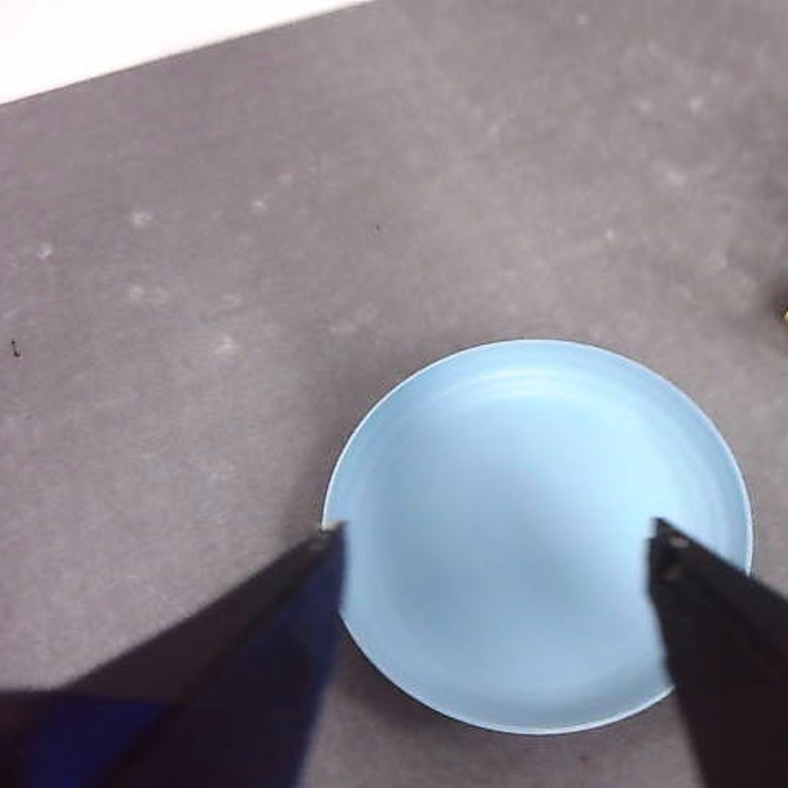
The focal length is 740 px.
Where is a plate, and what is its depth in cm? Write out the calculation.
Position in the image: (501, 488)
Edges: (423, 701), (636, 364)
Apparent size = sqrt((636 - 423)**2 + (701 - 364)**2) = 399 px
Actual size ~ 19.9 cm
Distance from the camera = focal length * actual size / apparent size = 740 * 19.9 / 399 = 36.9 cm
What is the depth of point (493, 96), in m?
0.58
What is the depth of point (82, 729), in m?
0.06
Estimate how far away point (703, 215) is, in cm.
49.5
